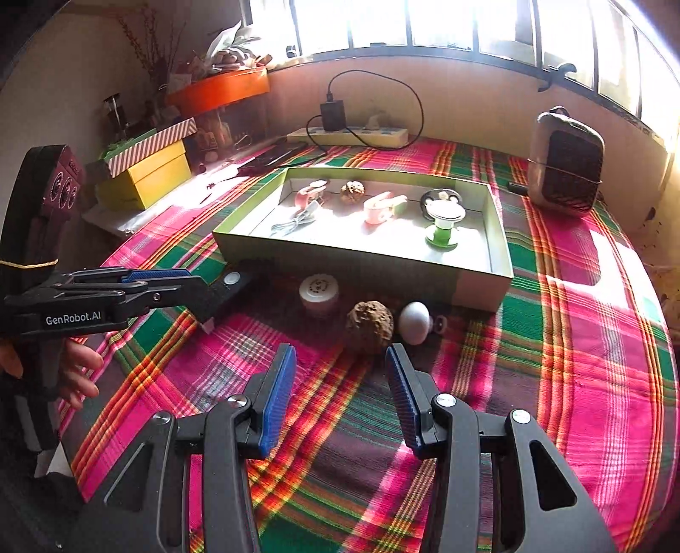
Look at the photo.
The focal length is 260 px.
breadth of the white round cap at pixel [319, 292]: 1.0 inches
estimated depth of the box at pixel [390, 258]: 6.5 inches
